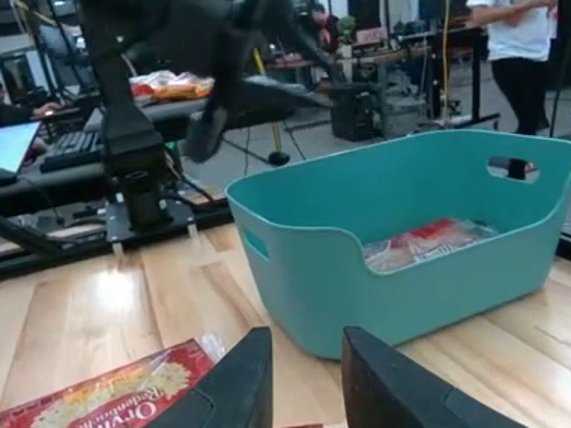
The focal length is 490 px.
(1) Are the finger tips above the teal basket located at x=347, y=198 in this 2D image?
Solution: No.
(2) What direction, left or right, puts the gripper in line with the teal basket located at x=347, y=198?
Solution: Right.
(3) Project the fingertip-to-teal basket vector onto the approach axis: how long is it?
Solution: 413 mm.
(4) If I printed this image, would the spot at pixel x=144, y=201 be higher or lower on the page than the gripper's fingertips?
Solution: Higher.
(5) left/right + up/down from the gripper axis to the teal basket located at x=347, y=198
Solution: Right 76 mm, down 65 mm.
